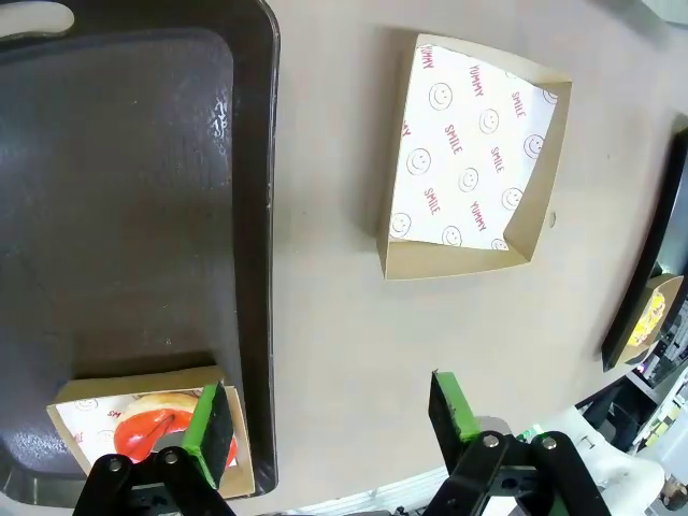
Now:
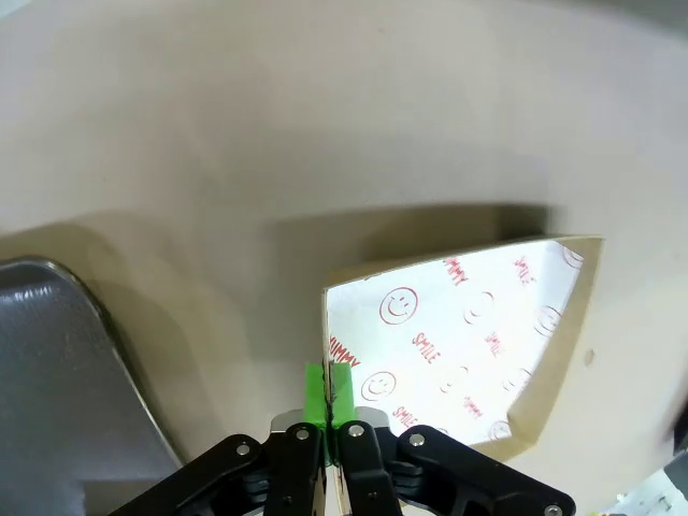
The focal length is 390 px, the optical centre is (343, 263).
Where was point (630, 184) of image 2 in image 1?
[584, 89]
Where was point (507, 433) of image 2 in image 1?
[505, 248]
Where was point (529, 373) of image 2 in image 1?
[521, 195]
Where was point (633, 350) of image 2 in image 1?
[580, 228]
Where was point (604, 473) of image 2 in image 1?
[548, 368]
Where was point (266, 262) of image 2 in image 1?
[379, 55]
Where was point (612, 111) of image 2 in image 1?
[578, 39]
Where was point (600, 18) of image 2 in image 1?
out of view
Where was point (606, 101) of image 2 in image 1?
[575, 33]
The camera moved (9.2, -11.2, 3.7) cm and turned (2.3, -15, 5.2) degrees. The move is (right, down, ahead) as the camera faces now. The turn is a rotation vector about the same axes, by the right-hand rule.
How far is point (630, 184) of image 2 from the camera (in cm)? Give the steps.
Match in image 1: (584, 89)
Lens distortion: too large to triangulate
Depth ≈ 16.7 cm
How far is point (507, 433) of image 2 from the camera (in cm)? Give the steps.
Match in image 1: (505, 248)
Lens distortion: too large to triangulate
Depth ≈ 20.0 cm
